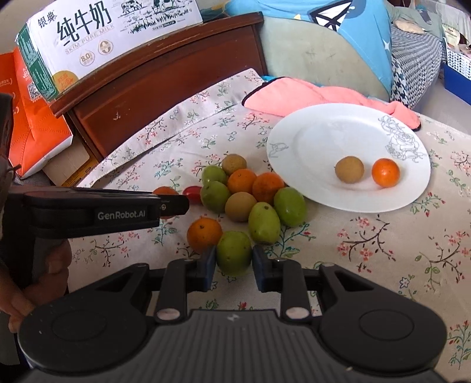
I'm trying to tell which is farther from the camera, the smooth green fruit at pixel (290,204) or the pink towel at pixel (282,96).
the pink towel

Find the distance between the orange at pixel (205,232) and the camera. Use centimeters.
18.4 centimeters

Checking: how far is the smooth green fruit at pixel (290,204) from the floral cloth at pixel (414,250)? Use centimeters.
12.4 centimeters

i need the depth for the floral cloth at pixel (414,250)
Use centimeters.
13.6 centimeters

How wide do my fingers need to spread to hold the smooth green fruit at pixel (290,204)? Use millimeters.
26 millimeters

